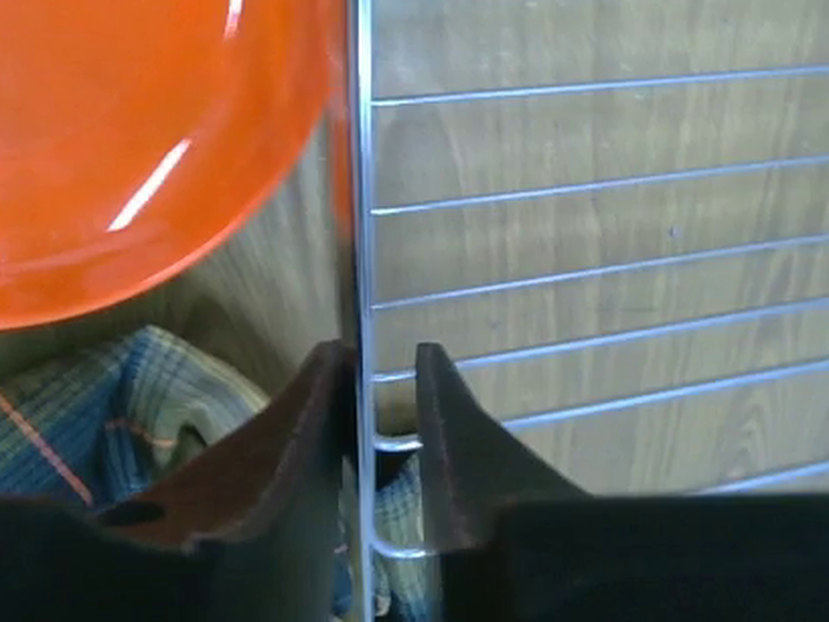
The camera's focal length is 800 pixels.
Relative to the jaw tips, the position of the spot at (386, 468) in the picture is lower.
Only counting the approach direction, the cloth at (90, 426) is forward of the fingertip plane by 0.9 cm.
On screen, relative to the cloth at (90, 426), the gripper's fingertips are higher.
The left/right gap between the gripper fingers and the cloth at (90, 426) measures 7.0 cm left.
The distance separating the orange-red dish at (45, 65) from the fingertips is 9.2 cm.
